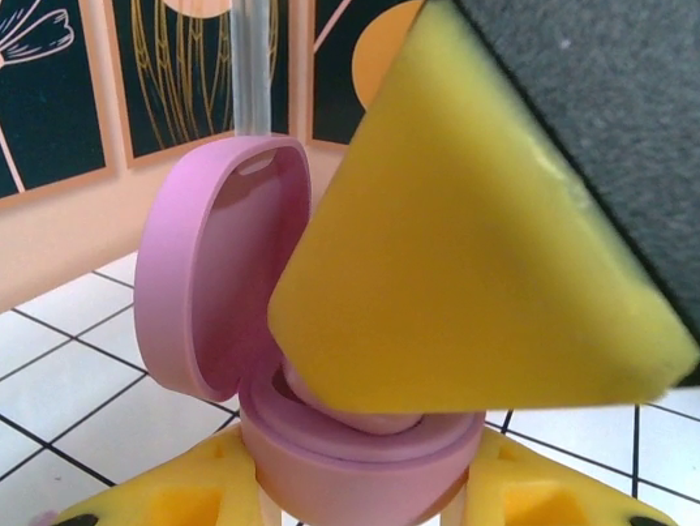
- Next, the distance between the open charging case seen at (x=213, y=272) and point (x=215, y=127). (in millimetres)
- approx. 749 mm
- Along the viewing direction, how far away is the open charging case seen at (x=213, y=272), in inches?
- approx. 3.6 in
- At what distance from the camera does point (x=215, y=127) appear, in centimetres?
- approx. 78.7 cm
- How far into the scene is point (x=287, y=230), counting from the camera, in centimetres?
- approx. 11.5 cm
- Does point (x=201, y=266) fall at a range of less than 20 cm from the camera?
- yes
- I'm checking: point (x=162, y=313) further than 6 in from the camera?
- no
